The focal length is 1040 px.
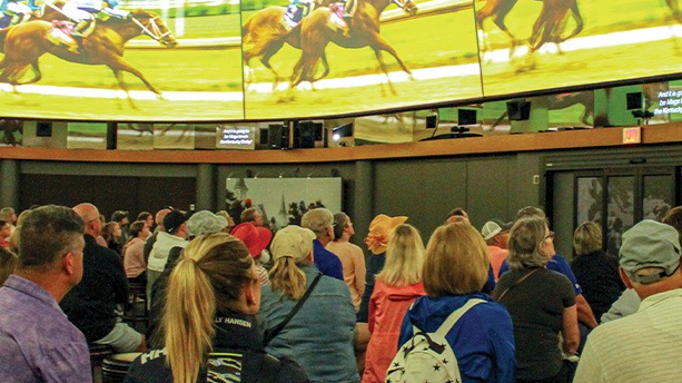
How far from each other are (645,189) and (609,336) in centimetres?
734

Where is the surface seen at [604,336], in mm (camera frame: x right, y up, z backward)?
(688, -380, -2693)

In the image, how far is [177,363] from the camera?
2.48 meters

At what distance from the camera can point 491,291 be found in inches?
220

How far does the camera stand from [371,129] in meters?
14.1

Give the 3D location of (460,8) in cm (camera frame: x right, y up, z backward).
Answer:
(134, 207, -1161)

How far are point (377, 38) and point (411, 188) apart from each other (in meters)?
1.97

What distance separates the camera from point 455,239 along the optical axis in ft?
11.9

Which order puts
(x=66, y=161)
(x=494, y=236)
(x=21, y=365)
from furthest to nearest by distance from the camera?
(x=66, y=161), (x=494, y=236), (x=21, y=365)

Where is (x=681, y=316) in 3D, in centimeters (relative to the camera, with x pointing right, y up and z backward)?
(88, -33, -266)

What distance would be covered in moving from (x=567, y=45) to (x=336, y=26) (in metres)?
4.44

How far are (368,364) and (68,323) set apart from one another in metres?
2.53

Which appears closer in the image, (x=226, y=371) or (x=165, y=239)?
(x=226, y=371)

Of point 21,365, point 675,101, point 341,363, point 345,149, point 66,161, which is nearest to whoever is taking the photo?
point 21,365

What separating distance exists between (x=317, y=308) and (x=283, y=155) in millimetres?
11150

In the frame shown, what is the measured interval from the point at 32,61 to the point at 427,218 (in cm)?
707

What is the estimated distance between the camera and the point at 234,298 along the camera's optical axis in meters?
2.56

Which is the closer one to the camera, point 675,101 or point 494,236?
point 494,236

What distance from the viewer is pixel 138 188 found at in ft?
56.2

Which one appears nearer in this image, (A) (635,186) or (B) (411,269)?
(B) (411,269)

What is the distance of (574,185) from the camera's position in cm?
1059

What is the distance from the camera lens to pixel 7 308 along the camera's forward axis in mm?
2996

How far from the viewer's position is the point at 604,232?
10171 mm
